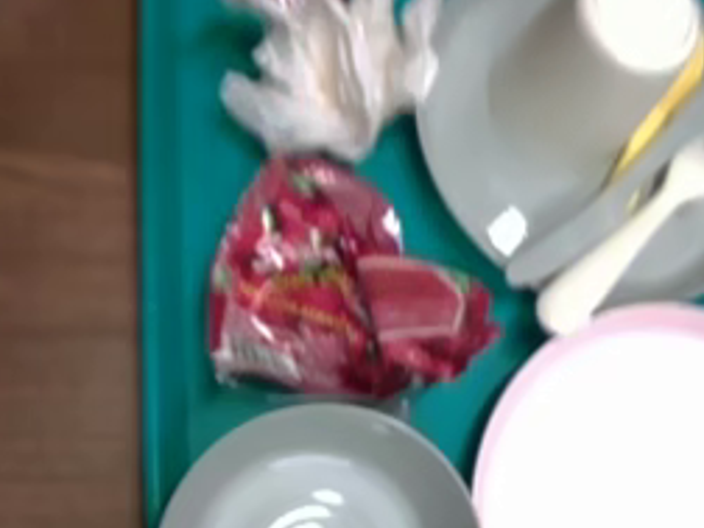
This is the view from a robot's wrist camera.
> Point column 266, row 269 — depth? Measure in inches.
15.0 in
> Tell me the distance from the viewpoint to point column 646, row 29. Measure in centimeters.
36.2 cm
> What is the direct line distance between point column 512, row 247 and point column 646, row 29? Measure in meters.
0.109 m
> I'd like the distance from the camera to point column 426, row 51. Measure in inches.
15.4 in
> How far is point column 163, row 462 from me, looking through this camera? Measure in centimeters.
35.6 cm
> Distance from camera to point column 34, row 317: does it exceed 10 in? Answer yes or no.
yes
